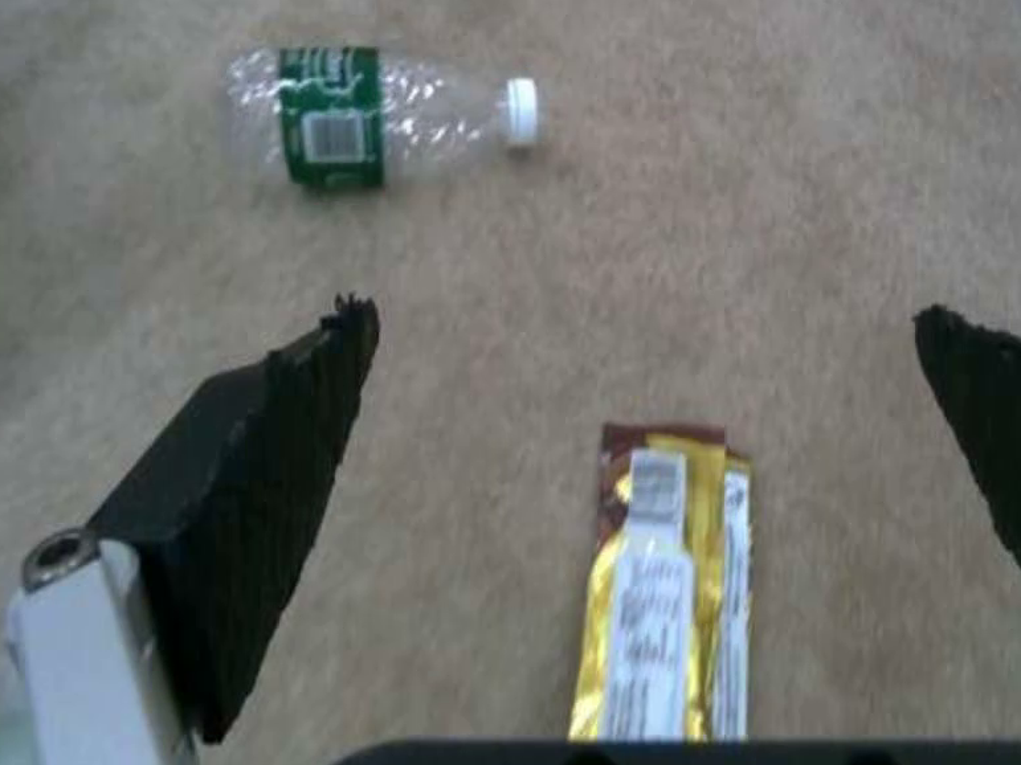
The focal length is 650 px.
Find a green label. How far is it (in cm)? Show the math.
Pixel: (330, 85)
Edge pixels: (281, 119), (380, 114)
Size in pixels = √((380 - 281)² + (119 - 114)²) = 99 px
Real size ≈ 5.3 cm
Distance = focal length × real size / size in pixels = 650 × 5.3 / 99 = 34.8 cm
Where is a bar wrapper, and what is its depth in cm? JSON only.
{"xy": [652, 634], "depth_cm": 26.7}
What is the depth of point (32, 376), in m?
0.315
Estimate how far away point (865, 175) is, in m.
0.446
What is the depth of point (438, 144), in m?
0.399
